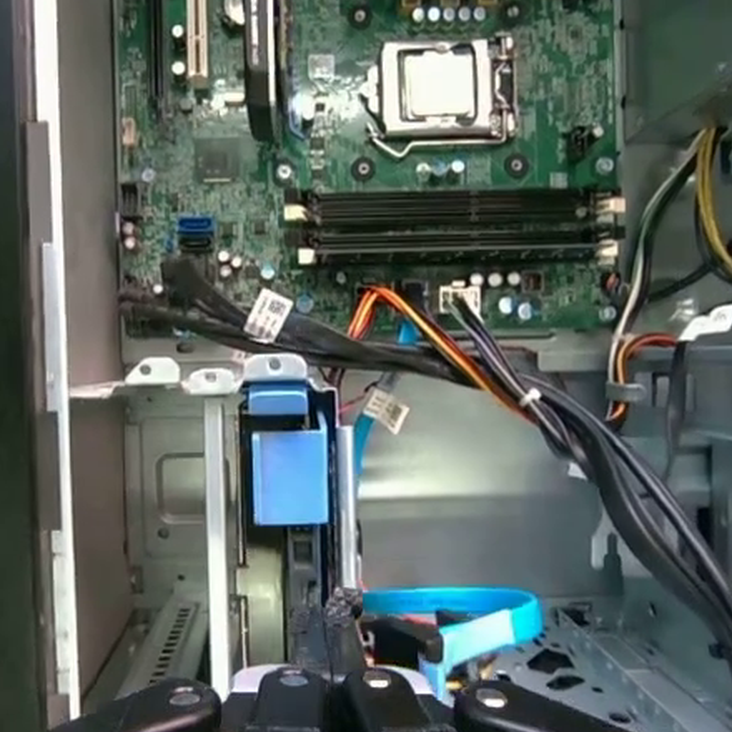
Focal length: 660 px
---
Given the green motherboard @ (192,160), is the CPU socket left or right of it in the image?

right

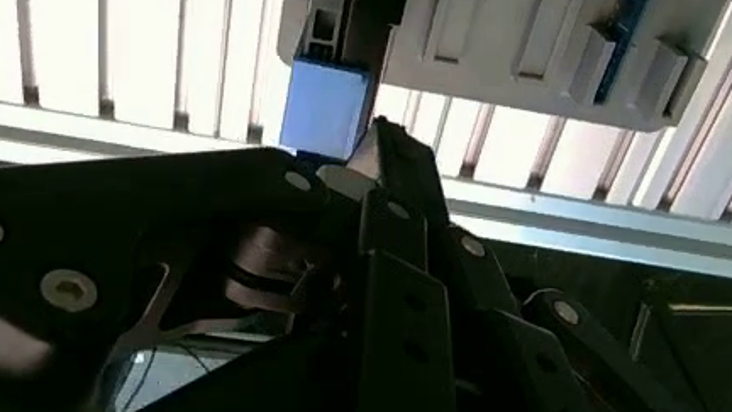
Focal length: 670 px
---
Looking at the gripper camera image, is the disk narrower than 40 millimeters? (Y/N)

Y

